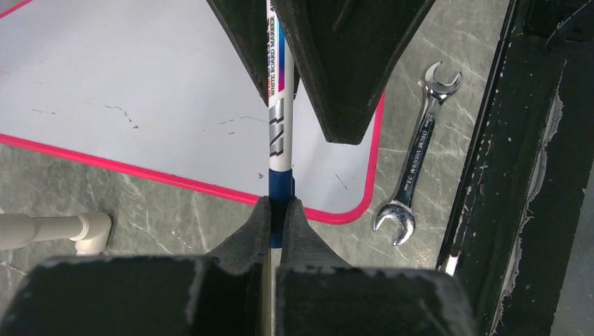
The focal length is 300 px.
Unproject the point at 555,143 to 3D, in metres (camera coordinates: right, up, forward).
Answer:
(0.293, 0.029, 0.338)

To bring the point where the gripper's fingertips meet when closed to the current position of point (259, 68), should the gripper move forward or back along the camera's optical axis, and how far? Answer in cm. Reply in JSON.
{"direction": "back", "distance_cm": 2.0}

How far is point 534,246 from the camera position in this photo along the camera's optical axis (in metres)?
0.331

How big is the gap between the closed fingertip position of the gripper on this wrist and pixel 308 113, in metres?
0.118

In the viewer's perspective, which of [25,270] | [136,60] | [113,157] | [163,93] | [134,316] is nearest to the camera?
[134,316]

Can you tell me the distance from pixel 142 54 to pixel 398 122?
0.955ft

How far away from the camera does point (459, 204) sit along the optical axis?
0.351 metres

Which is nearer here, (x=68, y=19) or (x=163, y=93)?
(x=163, y=93)

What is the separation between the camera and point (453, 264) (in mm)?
345

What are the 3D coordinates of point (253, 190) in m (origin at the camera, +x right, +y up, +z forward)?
(-0.029, -0.014, 0.203)

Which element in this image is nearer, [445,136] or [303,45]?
[303,45]

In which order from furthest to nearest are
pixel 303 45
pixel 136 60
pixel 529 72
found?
1. pixel 529 72
2. pixel 136 60
3. pixel 303 45

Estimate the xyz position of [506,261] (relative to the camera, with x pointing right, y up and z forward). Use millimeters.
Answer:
(236, -103, 336)

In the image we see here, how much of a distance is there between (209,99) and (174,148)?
2.30 inches

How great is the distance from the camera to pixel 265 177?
209 mm

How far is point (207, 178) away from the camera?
208 millimetres

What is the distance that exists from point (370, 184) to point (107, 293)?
0.190 meters

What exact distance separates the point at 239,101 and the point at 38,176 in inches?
14.86

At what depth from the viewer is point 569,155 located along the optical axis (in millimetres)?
335

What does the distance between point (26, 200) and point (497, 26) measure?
2.218ft

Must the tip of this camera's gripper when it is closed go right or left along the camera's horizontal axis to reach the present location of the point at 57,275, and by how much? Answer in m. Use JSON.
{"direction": "left", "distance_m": 0.021}

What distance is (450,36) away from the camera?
1.217 feet

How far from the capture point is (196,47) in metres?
0.302

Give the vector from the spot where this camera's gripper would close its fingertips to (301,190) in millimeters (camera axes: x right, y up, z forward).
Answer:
(10, 3, 55)

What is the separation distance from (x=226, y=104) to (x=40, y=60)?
190 mm

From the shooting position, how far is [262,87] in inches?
5.28

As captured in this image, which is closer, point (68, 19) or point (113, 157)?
point (113, 157)
